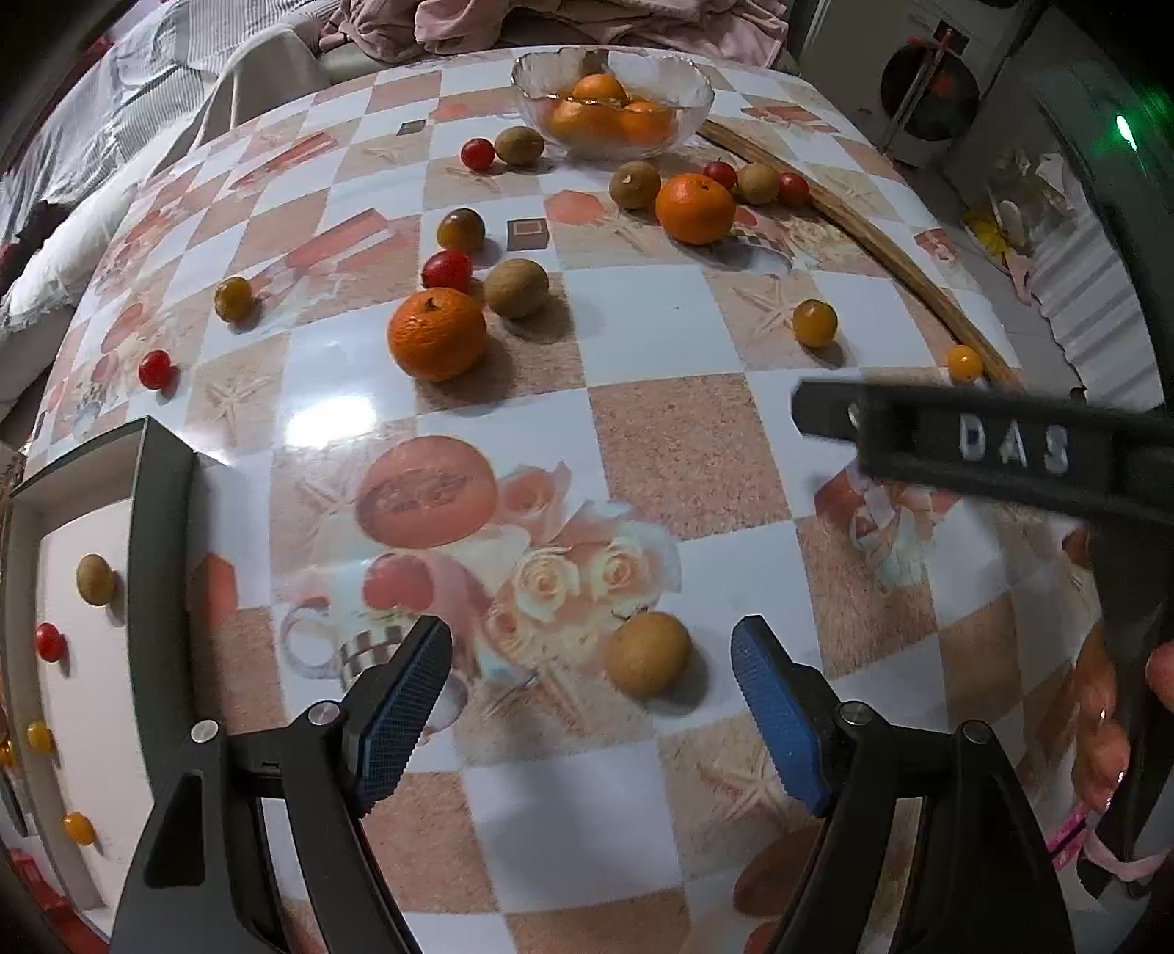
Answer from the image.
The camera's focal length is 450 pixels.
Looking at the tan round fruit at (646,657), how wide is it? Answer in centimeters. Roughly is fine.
3 cm

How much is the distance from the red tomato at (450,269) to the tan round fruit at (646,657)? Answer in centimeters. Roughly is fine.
16 cm

